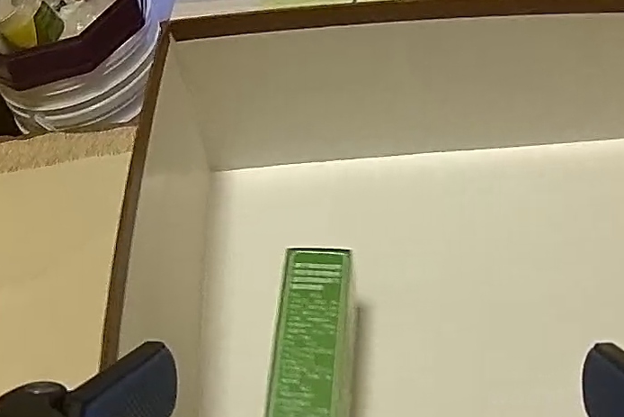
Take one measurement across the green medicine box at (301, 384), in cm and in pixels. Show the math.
Actual span ≈ 3.4 cm
Edges: (268, 382), (349, 387)
Span in pixels = √((349 - 268)² + (387 - 382)²) = 81 px
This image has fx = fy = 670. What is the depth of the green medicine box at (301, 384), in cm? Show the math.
Distance from the camera = focal length × actual span / span in pixels = 670 × 3.4 / 81 = 28.1 cm
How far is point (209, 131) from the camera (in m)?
0.38
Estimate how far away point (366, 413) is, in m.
0.32
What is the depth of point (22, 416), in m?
0.08
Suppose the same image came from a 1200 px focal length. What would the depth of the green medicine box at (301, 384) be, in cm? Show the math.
Distance from the camera = focal length × actual span / span in pixels = 1200 × 3.4 / 81 = 50.4 cm
